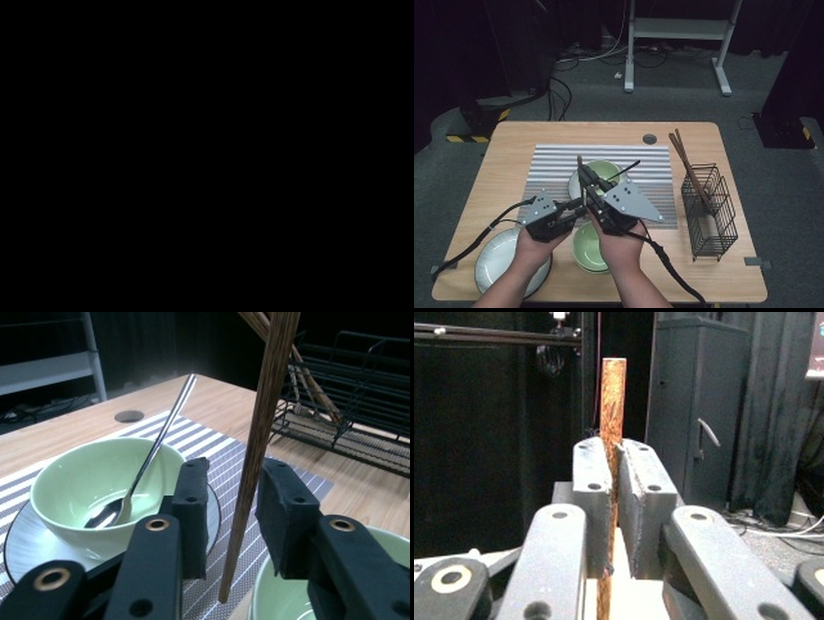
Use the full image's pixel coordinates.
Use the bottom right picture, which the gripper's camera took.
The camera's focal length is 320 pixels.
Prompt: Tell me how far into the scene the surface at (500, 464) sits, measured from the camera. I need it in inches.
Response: 47.5 in

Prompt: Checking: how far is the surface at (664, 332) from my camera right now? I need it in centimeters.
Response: 146.6 cm

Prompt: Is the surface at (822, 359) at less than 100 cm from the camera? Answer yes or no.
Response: No

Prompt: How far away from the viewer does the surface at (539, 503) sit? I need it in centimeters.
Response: 141.4 cm

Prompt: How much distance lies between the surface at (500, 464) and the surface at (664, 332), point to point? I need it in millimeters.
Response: 926 mm

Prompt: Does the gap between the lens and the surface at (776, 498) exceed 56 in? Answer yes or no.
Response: Yes

